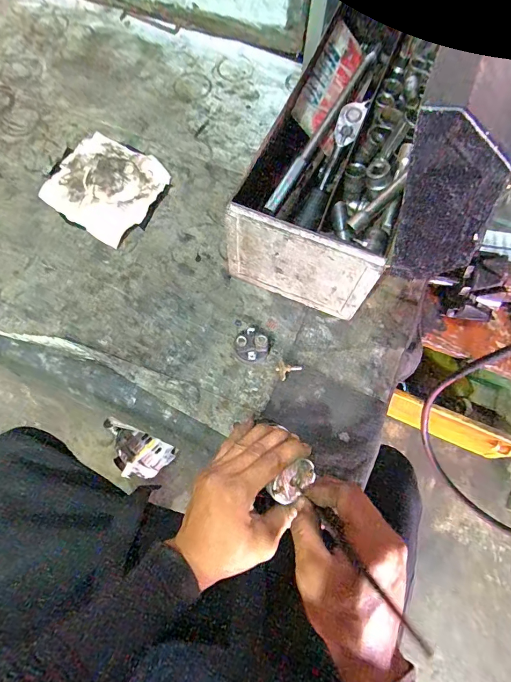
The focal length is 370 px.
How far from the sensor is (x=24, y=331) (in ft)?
1.70

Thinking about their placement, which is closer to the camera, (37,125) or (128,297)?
(128,297)

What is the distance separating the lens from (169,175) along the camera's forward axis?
0.60m

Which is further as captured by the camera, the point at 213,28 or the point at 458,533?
the point at 458,533

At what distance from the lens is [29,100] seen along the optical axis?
0.66m

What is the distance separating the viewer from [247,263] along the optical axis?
49.8 cm

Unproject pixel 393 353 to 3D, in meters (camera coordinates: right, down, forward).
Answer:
(0.187, 0.016, 0.504)

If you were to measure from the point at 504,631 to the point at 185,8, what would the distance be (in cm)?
151.1

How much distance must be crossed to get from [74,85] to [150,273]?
16.85 inches

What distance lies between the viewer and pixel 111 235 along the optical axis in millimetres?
564

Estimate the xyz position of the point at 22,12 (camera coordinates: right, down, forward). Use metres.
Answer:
(-0.477, -0.672, 0.764)

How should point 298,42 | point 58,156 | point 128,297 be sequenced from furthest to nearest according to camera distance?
point 298,42 → point 58,156 → point 128,297

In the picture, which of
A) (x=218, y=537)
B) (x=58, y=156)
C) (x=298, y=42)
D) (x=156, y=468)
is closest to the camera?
(x=218, y=537)

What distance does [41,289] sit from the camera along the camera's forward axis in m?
0.54

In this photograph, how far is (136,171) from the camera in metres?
0.60

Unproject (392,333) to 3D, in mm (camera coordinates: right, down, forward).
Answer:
(189, -10, 518)

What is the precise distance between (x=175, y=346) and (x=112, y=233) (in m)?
0.21

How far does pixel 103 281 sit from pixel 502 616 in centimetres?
115.2

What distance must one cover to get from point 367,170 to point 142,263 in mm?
333

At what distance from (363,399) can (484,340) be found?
0.864ft

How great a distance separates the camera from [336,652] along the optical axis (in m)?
0.26

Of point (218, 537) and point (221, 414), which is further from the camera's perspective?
point (221, 414)

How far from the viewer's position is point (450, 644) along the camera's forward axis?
2.824ft
